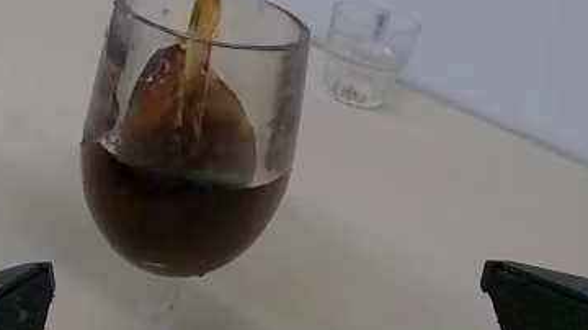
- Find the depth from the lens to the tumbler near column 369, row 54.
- 58.2 centimetres.
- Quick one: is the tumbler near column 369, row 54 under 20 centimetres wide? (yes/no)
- Yes.
